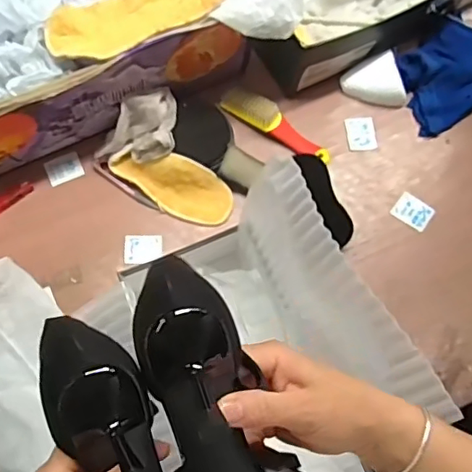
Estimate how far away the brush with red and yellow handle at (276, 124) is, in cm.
71.1
